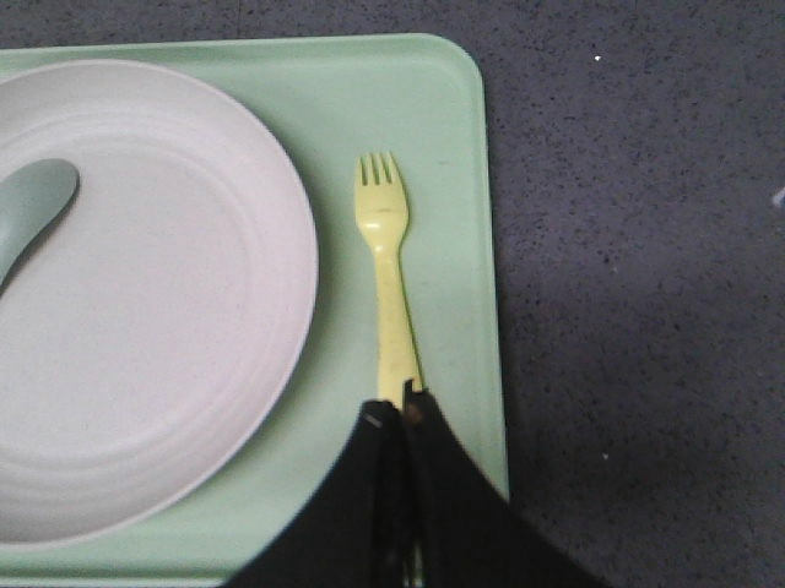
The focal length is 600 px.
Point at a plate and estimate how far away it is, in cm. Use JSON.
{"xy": [156, 317], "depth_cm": 28.8}
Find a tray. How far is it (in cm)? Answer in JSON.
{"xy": [339, 98], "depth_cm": 32.2}
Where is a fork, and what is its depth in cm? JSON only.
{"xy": [380, 196], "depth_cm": 29.9}
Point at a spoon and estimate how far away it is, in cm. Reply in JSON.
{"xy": [37, 192], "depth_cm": 29.6}
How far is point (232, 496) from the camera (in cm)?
26.4
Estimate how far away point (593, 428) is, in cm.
26.7
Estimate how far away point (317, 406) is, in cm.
27.4
